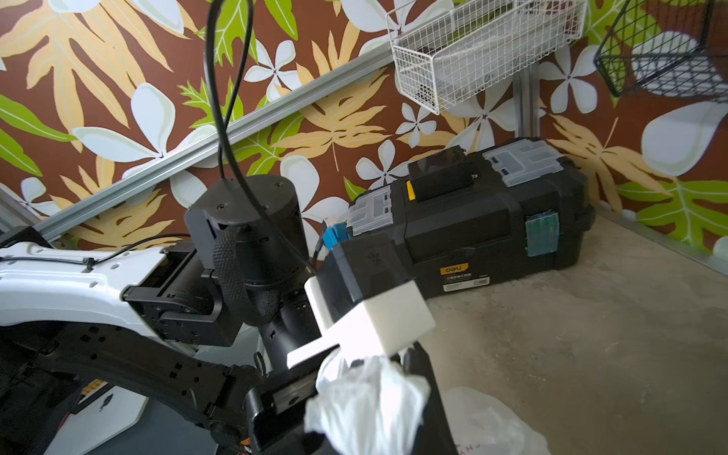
Range to the point at [328, 24], in cm? Return JSON.
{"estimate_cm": 45.3}
Does the point at [383, 80] fall at a range of less than 21 centimetres from the camera? Return JSON.
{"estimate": false}
For this image, determine the depth of the point at [588, 439]. (Unit: cm) Return JSON.
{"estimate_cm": 30.5}
